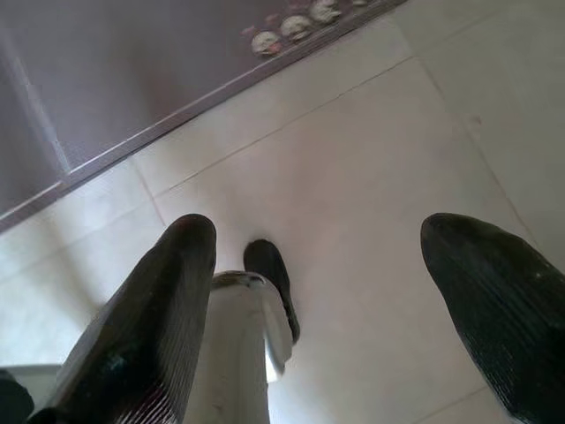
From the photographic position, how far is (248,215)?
65.9 cm

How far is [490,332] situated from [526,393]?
0.011 metres

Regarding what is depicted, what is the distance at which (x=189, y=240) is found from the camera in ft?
0.277

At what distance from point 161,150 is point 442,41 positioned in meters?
0.568

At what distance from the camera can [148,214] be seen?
0.669m

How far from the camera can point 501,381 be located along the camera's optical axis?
6.9 cm

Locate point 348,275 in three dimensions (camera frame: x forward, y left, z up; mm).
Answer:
(648, -122, -127)

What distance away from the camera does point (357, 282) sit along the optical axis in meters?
0.647

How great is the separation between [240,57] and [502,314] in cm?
68.4

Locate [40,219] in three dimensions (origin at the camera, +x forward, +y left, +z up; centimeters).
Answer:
(67.7, 46.0, -2.7)

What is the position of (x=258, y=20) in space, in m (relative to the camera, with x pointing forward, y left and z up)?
(0.671, 0.043, 0.349)

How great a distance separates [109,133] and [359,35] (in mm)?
508

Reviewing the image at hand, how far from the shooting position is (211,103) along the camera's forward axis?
66.9 cm

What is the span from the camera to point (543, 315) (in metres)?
0.058

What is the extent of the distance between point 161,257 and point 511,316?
0.224ft

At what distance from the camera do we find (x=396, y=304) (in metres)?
0.645

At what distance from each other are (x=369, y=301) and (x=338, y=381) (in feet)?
0.509

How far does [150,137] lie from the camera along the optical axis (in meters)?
0.673
